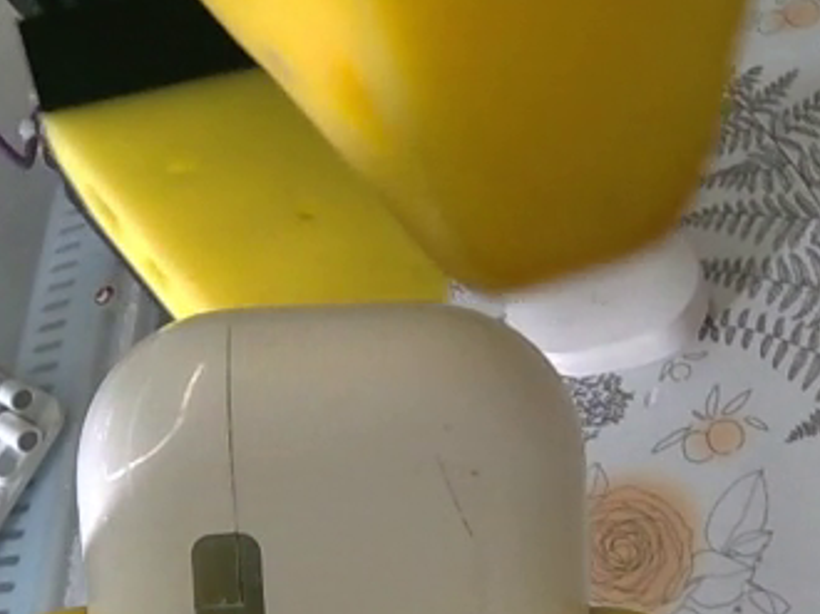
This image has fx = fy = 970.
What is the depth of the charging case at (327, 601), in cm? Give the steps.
Physical size ≈ 4.1 cm
Edges: (88, 601), (585, 601)
Size in pixels = 585 − 88 = 497 px
Depth = focal length × physical size / size in pixels = 970 × 4.1 / 497 = 8.0 cm
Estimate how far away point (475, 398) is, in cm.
7.8
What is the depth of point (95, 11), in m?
0.14
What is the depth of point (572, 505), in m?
0.08
